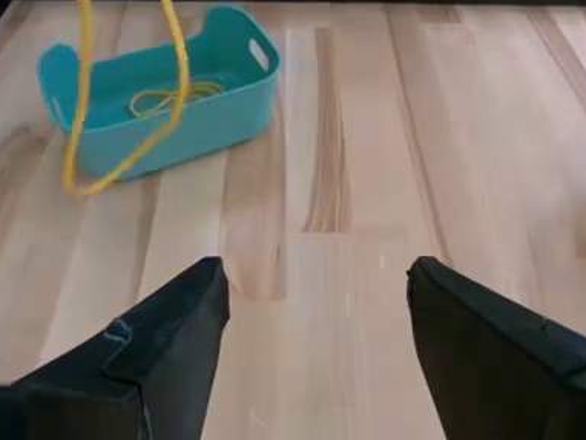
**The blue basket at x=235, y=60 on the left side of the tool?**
Yes.

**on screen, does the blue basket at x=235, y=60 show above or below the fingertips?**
Above.

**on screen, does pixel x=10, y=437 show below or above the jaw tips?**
Below.

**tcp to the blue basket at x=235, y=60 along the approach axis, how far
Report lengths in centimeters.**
31.5

